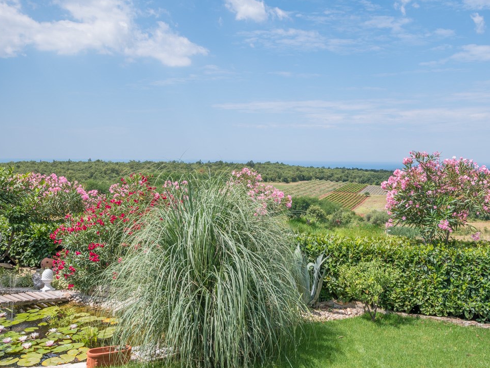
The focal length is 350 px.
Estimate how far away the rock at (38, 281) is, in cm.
609.4
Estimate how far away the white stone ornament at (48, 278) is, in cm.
584.8
